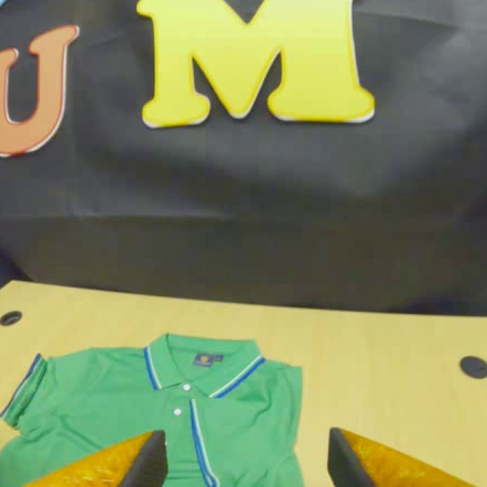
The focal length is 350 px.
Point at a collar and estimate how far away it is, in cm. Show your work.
Pixel: (238, 350)
Endpoints: (145, 362), (252, 371)
Size in pixels = sqrt((252 - 145)**2 + (371 - 362)**2) = 107 px
Real size ~ 15.7 cm
Distance = focal length * real size / size in pixels = 350 * 15.7 / 107 = 51.4 cm
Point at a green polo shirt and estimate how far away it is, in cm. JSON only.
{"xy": [228, 444], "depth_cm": 36.2}
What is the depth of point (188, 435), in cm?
37.6
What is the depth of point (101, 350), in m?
0.523
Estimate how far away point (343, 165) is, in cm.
47.1
